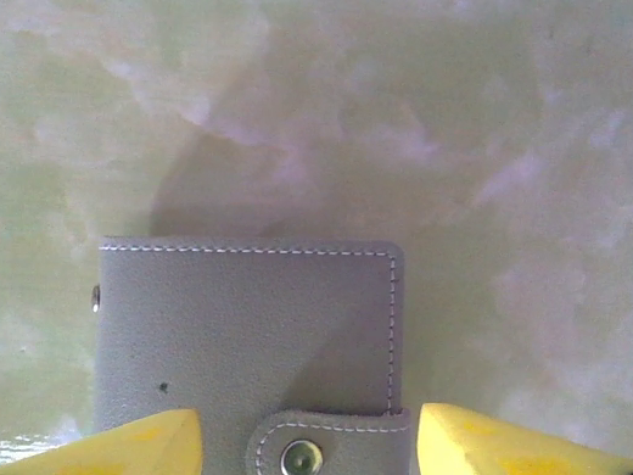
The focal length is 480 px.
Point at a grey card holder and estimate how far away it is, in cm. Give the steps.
Pixel: (269, 335)
Edges: (96, 386), (399, 386)
Size in the image = 399 - 96 = 303 px
Physical size: about 7.4 cm
Depth = focal length * physical size / size in the image = 480 * 7.4 / 303 = 11.7 cm
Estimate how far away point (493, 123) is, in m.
0.137
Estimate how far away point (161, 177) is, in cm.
13.4
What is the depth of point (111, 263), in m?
0.115
